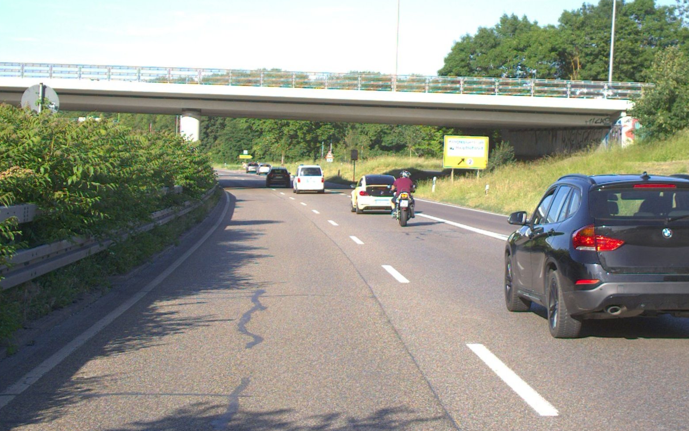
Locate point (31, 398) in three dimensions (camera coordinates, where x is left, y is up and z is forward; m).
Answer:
(2.11, -1.22, 10.18)

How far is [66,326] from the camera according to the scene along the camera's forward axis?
49.2ft

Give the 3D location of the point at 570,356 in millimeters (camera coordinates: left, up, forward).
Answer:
(-1910, -1185, 12793)

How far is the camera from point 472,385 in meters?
11.1

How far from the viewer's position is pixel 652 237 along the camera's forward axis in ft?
41.7

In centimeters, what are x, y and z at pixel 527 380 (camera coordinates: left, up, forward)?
(-138, -123, 1137)

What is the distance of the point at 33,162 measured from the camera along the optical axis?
16.6 meters

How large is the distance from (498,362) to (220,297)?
670cm

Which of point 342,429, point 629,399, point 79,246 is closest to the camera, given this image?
point 342,429

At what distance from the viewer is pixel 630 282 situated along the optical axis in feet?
41.3

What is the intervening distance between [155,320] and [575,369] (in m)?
5.37

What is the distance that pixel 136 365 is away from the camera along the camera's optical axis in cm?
1208

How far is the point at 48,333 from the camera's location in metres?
13.9

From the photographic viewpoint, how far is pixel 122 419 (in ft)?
31.3

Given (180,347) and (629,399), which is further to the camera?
(180,347)

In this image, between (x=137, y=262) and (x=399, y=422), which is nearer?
(x=399, y=422)

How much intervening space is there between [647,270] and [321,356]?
111 inches

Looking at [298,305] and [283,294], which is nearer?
[298,305]

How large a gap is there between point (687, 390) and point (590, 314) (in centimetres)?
231

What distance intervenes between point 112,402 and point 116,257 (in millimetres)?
9124

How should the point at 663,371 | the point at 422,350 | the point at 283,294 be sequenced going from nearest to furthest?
1. the point at 663,371
2. the point at 422,350
3. the point at 283,294

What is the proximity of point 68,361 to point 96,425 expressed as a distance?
3208 millimetres

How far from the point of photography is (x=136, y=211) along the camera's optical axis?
21127 millimetres
